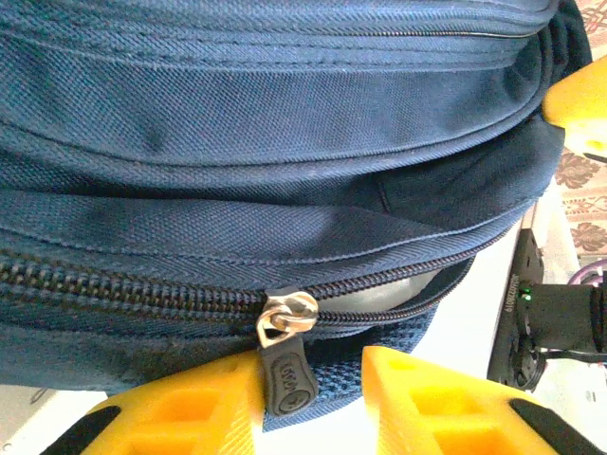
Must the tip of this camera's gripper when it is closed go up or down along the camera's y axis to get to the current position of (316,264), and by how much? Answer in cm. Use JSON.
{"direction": "up", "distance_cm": 2.6}

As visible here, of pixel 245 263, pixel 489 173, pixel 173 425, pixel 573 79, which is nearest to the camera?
pixel 173 425

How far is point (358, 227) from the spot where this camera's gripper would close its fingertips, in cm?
3.7

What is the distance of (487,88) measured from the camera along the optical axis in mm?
140

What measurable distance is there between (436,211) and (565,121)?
9.0 cm

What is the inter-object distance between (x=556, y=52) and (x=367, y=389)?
0.579 ft

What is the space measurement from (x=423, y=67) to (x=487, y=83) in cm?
4.0

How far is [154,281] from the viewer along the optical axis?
0.223 ft

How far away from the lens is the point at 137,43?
7.2cm

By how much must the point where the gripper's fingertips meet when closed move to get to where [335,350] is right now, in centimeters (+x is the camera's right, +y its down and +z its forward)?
(0.6, 0.0, 0.9)

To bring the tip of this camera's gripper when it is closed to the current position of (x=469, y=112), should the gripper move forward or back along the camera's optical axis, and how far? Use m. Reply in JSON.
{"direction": "forward", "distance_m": 0.035}

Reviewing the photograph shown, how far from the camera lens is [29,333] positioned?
0.203 feet

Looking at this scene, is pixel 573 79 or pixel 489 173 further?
pixel 573 79

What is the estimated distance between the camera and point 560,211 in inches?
22.55

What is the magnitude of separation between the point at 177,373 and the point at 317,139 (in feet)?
0.209

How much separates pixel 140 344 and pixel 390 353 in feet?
0.174

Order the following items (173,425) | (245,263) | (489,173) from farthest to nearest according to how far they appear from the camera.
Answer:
(489,173)
(245,263)
(173,425)

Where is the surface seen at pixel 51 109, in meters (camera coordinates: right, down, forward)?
(-0.047, -0.022, 0.067)

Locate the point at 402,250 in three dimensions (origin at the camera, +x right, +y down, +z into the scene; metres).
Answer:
(0.024, 0.006, 0.094)

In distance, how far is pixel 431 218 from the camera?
111mm

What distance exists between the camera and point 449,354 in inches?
10.53

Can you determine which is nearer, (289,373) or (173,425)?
(173,425)

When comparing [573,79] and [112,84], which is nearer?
[112,84]

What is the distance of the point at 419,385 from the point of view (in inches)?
2.76

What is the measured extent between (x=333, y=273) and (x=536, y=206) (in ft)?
1.548

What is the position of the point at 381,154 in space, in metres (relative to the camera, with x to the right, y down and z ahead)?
(0.022, -0.021, 0.107)

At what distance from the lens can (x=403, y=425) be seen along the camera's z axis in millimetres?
58
